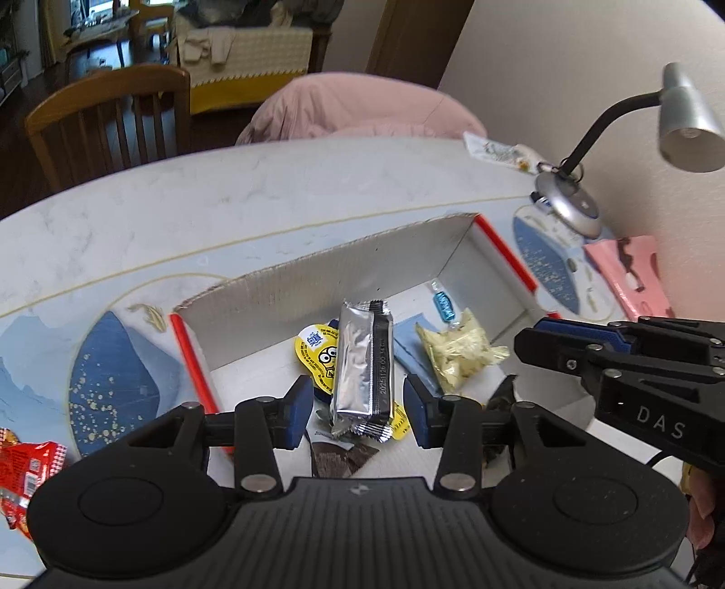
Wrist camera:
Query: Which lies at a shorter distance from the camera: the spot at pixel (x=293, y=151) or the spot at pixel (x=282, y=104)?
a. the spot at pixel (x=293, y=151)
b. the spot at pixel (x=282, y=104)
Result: a.
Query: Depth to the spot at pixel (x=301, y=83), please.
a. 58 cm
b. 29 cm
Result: a.
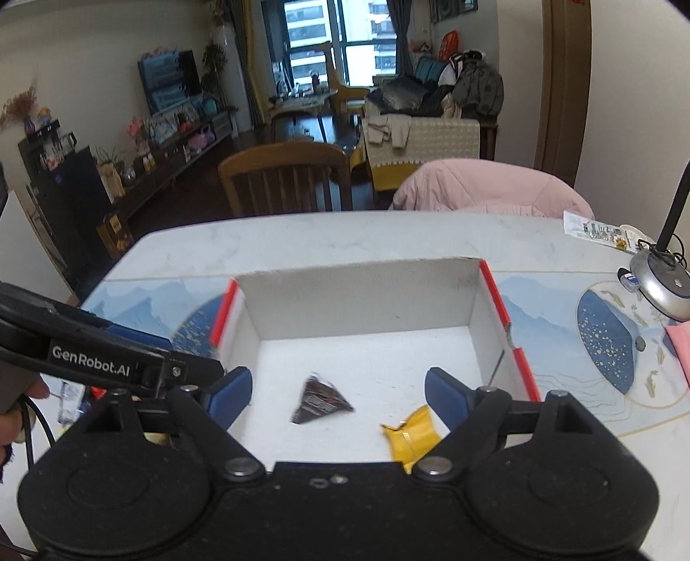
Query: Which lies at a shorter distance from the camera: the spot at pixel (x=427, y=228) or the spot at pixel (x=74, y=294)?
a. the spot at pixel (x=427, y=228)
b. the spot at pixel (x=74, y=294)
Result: a.
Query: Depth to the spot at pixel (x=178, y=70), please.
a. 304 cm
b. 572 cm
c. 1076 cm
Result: a.
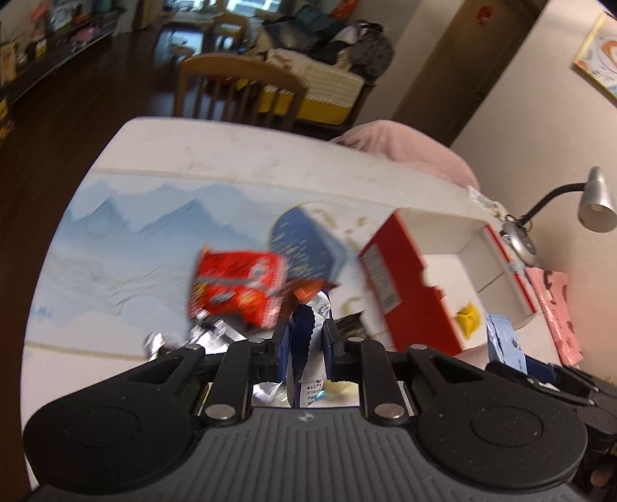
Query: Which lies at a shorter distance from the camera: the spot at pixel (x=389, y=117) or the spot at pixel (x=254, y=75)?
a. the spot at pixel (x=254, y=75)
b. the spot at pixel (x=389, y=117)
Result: a.
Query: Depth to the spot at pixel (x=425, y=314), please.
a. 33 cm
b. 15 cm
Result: a.
